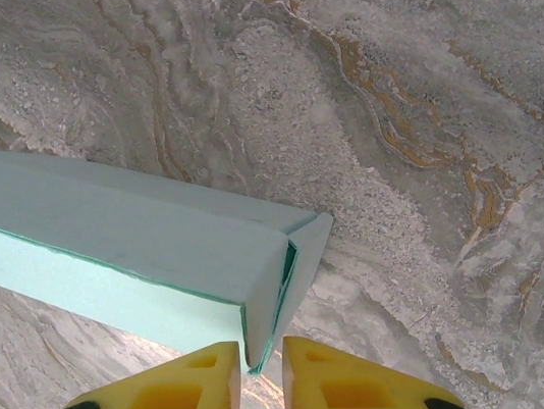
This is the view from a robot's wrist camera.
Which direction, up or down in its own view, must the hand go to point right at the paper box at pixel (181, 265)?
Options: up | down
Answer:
up
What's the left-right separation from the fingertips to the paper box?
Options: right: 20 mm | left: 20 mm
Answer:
left: 20 mm
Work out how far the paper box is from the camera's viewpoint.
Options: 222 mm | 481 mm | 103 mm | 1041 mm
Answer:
103 mm
